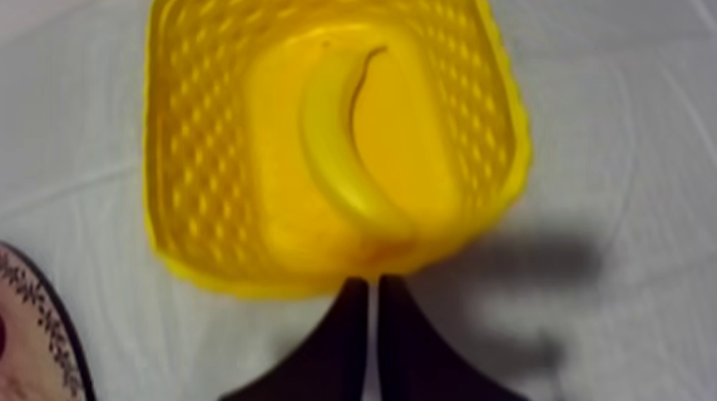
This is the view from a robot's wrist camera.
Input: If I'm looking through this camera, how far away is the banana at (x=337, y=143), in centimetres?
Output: 31.6
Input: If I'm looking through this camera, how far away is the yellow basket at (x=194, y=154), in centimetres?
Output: 26.5
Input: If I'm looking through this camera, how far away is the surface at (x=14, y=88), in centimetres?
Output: 39.0
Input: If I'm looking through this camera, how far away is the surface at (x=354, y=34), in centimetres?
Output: 34.0
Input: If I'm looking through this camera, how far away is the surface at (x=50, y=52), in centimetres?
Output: 39.3
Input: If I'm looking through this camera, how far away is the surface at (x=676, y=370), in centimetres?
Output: 25.1
